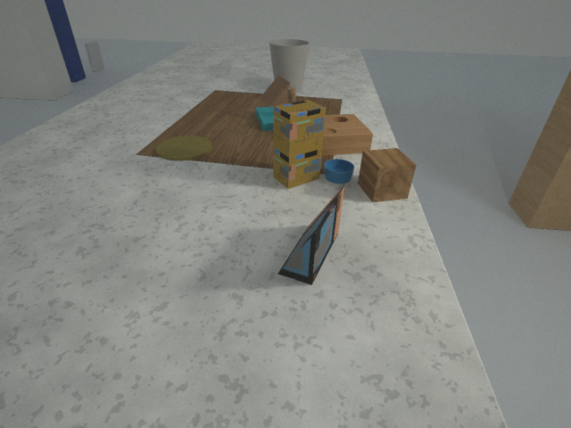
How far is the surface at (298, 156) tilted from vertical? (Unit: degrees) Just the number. 0
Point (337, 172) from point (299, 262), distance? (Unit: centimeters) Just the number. 18.5
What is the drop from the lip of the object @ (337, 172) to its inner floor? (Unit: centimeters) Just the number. 1.4
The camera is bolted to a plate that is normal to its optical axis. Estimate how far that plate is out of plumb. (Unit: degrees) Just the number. 35
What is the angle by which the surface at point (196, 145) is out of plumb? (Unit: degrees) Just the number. 90
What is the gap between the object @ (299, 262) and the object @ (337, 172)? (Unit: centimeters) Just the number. 10.0
